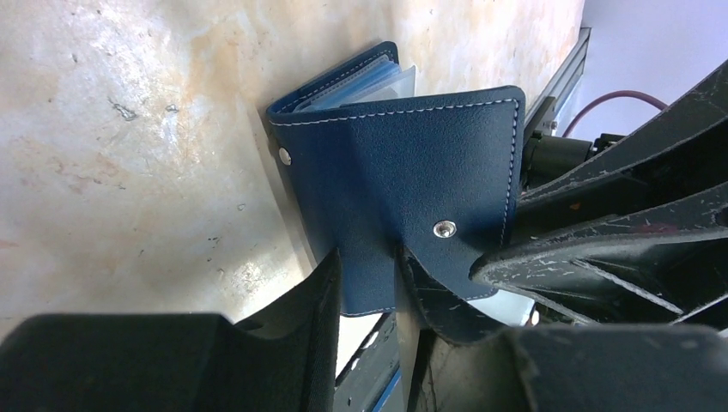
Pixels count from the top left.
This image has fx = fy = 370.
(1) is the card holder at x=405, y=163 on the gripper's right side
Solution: yep
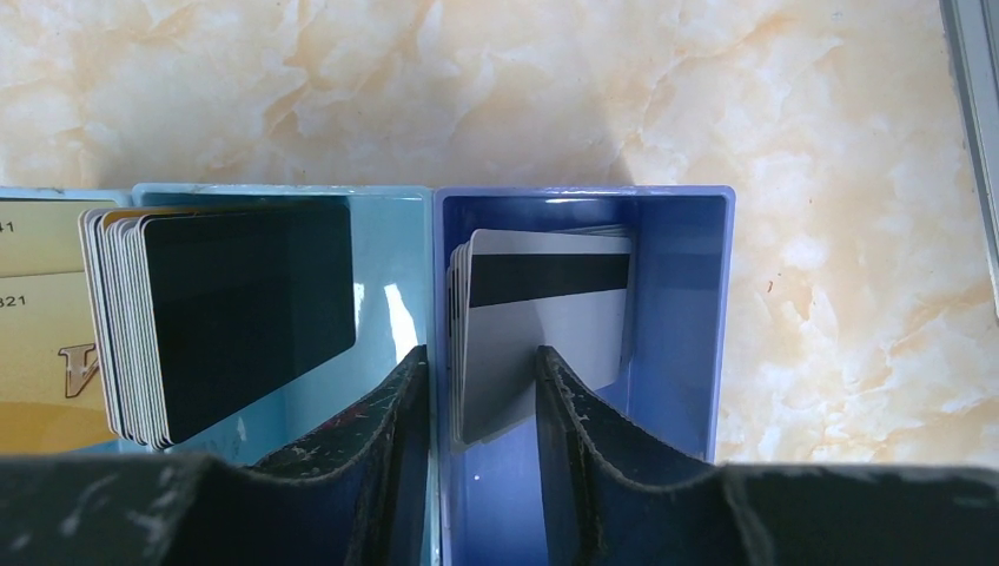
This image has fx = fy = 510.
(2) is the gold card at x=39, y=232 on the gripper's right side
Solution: nope
